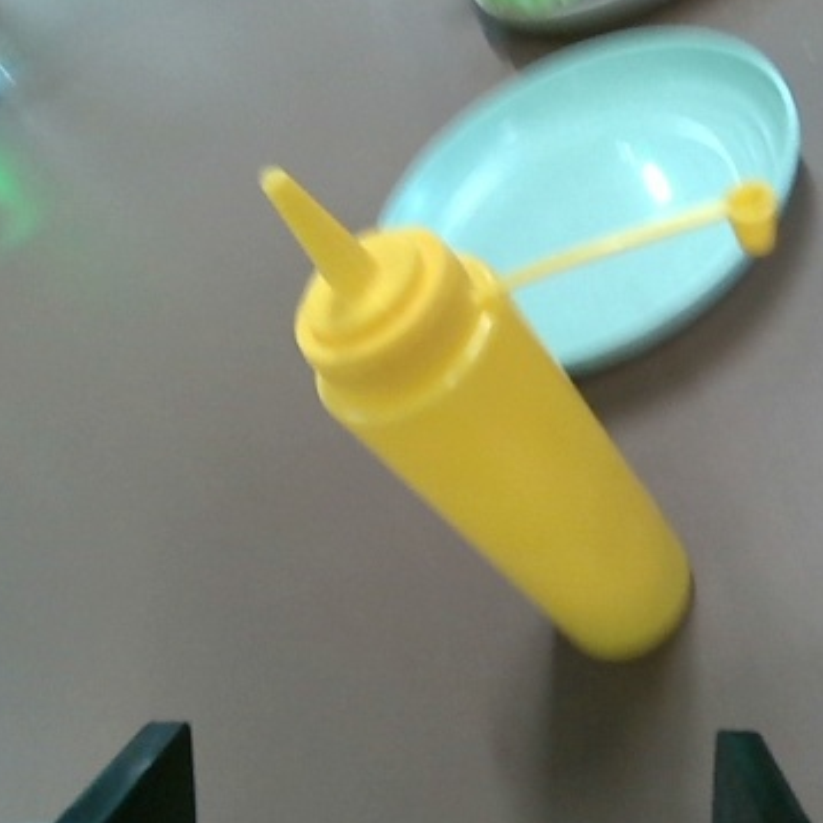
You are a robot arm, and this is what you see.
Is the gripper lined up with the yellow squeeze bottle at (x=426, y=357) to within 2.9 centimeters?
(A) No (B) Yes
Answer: A
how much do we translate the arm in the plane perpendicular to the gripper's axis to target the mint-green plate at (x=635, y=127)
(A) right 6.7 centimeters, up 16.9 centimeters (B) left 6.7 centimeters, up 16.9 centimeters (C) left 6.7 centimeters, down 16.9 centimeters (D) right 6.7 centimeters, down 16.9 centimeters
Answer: A
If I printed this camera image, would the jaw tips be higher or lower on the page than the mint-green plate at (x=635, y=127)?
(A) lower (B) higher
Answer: A
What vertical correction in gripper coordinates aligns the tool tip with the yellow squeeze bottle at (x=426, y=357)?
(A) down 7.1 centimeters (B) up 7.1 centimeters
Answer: B
